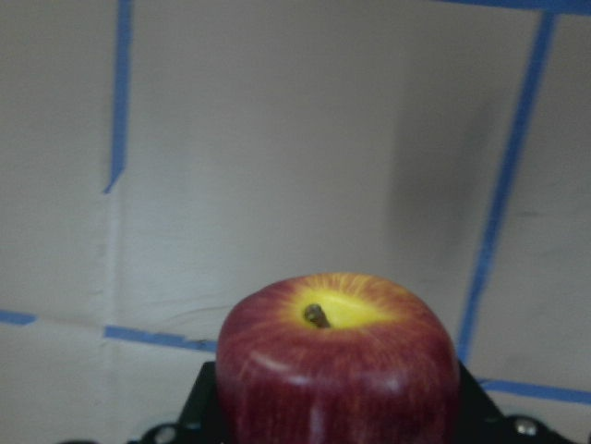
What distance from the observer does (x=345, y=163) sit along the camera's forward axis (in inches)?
10.56

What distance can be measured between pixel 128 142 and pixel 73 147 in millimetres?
38

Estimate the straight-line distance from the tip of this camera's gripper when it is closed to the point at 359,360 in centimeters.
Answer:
4.9

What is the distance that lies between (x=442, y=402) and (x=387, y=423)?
19 millimetres

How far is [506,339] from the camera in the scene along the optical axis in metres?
0.287

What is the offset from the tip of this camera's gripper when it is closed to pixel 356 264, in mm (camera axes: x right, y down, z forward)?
(27, -30, 123)

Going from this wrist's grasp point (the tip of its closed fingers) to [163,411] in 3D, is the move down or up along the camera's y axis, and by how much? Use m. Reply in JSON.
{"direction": "down", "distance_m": 0.083}

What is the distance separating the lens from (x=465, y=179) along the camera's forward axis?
26.5 cm

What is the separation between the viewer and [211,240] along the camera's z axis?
28.6 cm

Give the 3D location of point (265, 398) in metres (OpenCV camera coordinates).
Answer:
(-0.009, 0.047, 0.115)

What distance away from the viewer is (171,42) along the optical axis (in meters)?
0.260

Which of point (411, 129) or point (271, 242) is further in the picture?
point (271, 242)

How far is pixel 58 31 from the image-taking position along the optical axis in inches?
10.36

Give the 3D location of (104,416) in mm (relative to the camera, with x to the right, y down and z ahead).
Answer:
(-146, 147, 325)

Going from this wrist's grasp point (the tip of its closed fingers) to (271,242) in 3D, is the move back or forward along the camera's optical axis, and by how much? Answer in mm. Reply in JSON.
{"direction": "forward", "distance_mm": 124}

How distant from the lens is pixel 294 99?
262mm

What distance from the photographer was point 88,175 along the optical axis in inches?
11.13

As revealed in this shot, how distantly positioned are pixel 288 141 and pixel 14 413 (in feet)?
0.979

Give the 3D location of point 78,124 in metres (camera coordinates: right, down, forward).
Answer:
(-0.140, -0.063, 0.275)

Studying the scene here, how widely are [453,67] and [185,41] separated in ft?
0.526

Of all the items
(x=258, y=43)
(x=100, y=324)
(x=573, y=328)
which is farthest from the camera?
(x=100, y=324)

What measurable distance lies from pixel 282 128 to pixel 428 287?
5.52 inches

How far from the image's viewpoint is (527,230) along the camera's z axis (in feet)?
0.884

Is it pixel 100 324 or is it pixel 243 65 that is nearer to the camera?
pixel 243 65

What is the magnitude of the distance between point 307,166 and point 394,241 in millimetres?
74

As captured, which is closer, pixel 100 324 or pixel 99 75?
pixel 99 75

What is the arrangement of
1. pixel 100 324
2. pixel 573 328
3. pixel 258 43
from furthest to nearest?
pixel 100 324
pixel 573 328
pixel 258 43
